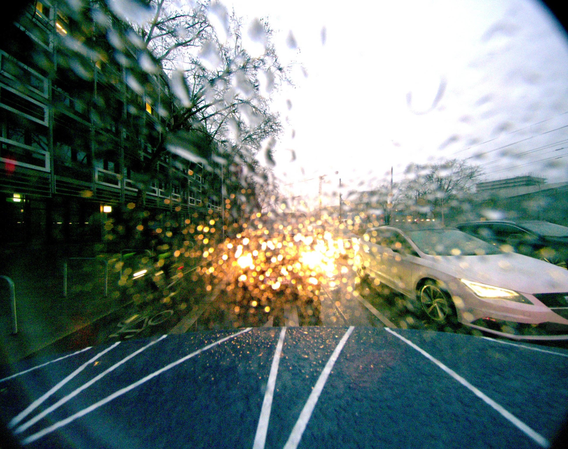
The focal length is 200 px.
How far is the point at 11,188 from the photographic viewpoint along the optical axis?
9453 millimetres

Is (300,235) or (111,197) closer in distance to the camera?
(300,235)

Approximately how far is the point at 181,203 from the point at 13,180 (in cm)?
1608

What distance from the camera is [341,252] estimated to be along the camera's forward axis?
31.7 feet

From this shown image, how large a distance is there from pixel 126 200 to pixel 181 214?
12057 millimetres

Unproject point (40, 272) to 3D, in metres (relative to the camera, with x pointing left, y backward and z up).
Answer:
(8.62, -7.03, -1.60)

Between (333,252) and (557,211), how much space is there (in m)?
43.5

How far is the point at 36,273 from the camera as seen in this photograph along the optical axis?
6756 mm

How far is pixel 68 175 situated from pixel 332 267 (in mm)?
17588

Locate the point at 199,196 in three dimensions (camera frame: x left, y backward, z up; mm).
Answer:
(15401, -35921, 5505)

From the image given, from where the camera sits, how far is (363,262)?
5.19 metres

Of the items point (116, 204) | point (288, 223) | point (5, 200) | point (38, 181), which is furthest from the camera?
point (116, 204)

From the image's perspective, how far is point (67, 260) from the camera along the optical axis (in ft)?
29.7

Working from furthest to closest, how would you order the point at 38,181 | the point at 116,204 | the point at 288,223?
the point at 116,204, the point at 38,181, the point at 288,223

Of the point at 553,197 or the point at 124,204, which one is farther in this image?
the point at 553,197

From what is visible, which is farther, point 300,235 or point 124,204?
point 124,204

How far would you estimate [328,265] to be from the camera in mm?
9774

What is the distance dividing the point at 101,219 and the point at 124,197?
92.6 inches

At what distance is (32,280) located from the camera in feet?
19.9

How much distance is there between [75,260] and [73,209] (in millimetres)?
15129

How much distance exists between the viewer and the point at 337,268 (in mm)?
9711

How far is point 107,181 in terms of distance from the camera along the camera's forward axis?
15.9 metres

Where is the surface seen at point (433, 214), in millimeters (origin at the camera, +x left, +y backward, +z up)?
(-55064, -73917, 4683)
